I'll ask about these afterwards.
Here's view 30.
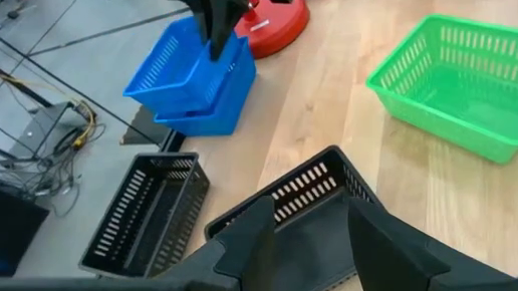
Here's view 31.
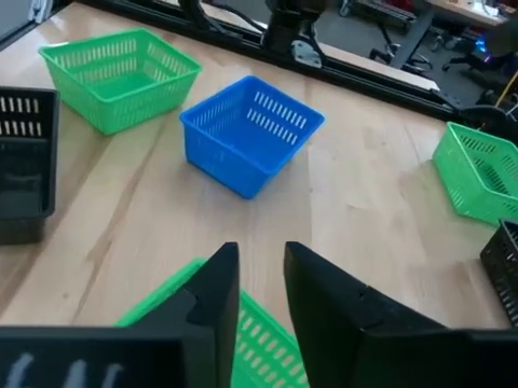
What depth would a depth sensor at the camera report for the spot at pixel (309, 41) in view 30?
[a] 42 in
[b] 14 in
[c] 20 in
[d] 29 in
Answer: c
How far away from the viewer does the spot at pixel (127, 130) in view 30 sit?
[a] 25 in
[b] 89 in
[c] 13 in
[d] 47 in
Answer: b
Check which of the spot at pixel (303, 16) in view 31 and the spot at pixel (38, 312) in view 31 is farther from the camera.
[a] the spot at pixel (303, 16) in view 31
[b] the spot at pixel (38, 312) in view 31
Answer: a
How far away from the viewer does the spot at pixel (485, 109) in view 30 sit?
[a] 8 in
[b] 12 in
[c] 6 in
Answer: b
